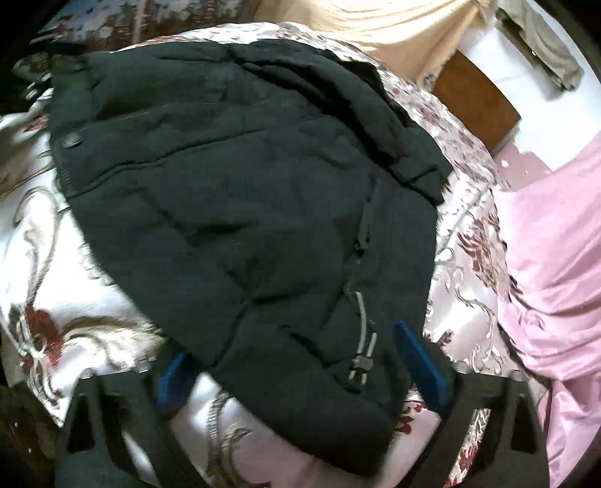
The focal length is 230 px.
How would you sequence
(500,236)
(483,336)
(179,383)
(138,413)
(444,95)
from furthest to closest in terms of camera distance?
(444,95)
(500,236)
(483,336)
(179,383)
(138,413)

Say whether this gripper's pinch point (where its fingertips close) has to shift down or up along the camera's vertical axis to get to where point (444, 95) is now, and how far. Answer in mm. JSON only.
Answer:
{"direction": "up", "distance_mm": 1195}

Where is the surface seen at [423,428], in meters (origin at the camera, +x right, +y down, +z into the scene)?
(0.129, 0.186, 0.168)

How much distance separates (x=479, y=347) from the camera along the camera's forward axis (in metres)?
0.259

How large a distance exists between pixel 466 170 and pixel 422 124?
22.0cm

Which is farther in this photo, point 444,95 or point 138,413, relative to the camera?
point 444,95

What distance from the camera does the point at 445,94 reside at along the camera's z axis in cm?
113.7

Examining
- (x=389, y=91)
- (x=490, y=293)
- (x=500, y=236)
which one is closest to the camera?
(x=490, y=293)

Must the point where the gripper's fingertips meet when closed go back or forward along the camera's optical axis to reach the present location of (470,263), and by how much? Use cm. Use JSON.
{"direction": "forward", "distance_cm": 20.9}

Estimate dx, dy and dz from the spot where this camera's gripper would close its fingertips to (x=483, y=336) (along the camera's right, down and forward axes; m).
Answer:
(0.294, 0.098, 0.143)

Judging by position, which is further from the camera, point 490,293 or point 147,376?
point 490,293

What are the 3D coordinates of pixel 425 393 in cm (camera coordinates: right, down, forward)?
(4.4, 5.0, 6.3)

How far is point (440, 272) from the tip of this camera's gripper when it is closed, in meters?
0.254

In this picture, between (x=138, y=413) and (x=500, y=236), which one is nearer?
(x=138, y=413)

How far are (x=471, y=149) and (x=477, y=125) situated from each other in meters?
0.708

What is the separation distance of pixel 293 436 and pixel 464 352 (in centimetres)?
27.8

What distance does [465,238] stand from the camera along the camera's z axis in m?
0.367

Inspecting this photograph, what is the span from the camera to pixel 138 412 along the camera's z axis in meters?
0.036

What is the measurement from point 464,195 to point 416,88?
1.163m

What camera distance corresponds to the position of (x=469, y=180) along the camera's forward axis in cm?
53.7

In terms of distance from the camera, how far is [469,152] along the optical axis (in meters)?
0.800

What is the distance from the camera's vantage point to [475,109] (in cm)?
108.9

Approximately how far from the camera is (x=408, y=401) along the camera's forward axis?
0.176m

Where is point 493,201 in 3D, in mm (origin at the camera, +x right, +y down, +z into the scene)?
(650, -180, 573)

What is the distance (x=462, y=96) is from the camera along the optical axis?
107.6cm

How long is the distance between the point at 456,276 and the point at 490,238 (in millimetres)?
319

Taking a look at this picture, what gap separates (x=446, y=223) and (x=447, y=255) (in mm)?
86
